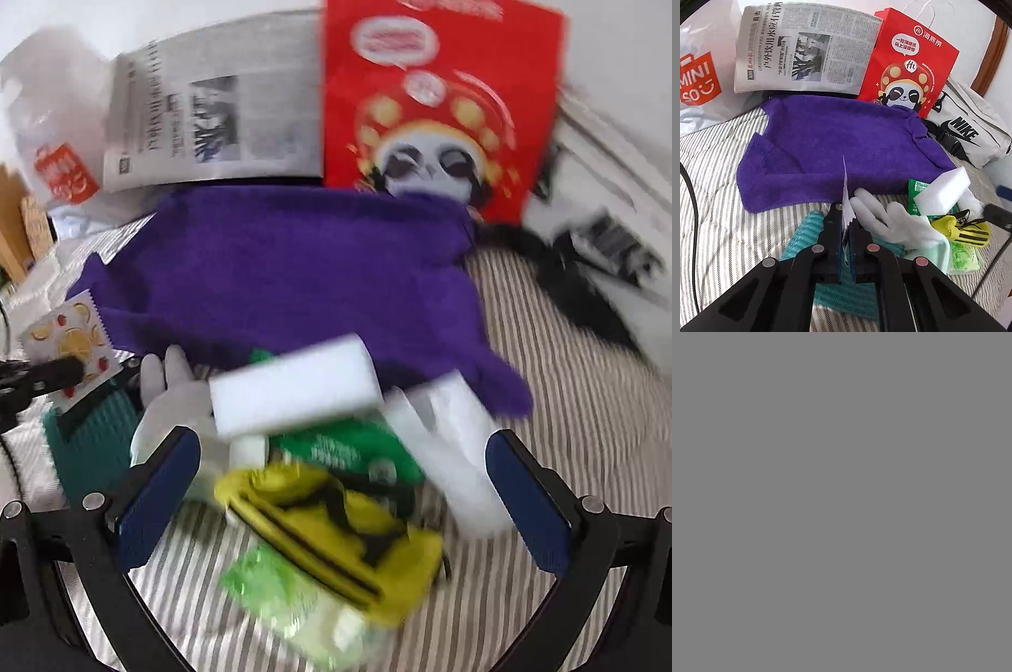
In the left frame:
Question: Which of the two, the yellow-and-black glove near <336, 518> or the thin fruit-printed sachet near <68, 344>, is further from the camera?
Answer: thin fruit-printed sachet

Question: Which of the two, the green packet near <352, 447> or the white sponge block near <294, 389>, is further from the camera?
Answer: green packet

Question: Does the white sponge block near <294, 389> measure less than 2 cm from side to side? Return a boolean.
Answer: false

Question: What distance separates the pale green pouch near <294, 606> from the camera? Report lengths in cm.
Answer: 12.1

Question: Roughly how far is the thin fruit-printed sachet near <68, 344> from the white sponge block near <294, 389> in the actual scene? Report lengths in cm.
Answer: 16.4

